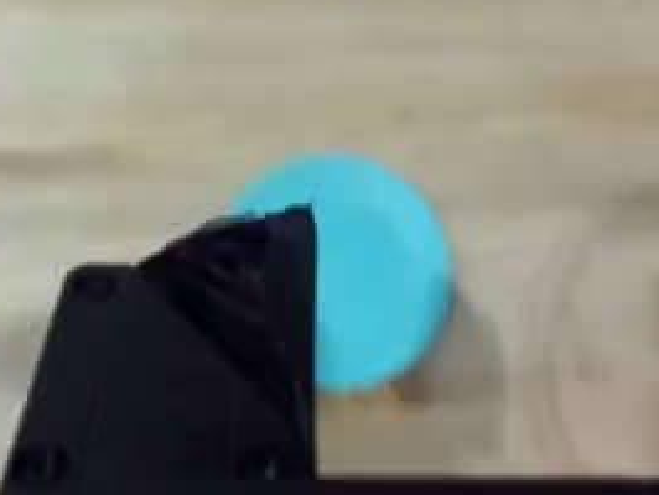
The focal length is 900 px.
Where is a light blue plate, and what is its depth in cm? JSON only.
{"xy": [382, 280], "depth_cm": 44.0}
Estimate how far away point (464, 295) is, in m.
0.451
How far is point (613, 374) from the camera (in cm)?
45.5
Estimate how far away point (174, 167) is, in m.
0.441
